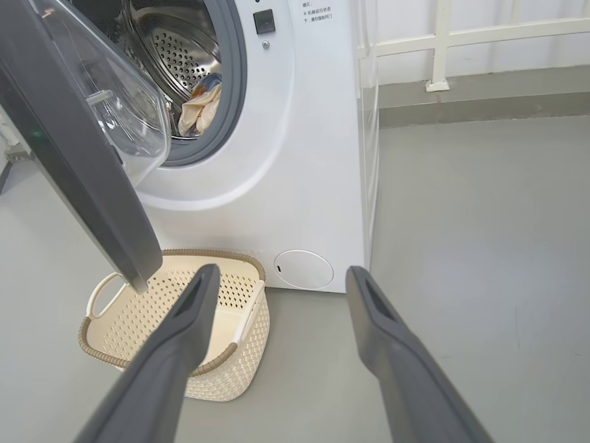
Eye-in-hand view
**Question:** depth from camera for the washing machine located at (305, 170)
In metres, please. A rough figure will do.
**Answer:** Close to 0.42 metres.

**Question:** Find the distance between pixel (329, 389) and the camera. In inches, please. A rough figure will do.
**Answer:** That's 18 inches.

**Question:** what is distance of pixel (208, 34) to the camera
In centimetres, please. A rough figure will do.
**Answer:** Estimated at 66 centimetres.

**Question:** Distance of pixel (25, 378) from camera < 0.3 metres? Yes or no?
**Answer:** no

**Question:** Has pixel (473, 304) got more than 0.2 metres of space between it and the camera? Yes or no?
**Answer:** yes

